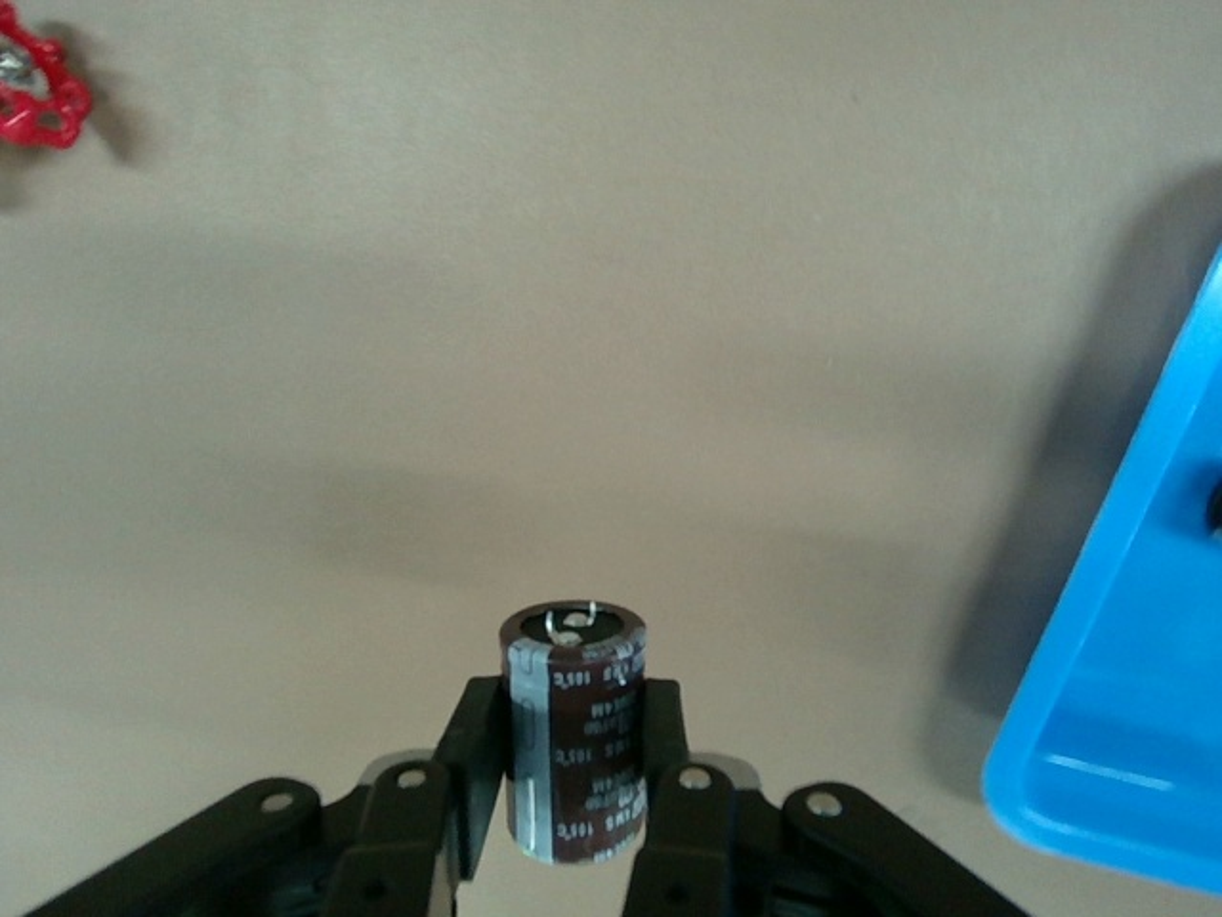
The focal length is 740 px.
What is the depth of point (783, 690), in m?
0.316
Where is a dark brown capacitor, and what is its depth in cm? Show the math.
Pixel: (573, 734)
Endpoints: (573, 600), (573, 862)
Size in pixels = 862 − 600 = 262 px
Physical size ≈ 5.2 cm
Distance from the camera = focal length × physical size / size in pixels = 740 × 5.2 / 262 = 14.7 cm
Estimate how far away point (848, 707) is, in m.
0.316
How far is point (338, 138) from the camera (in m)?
0.266
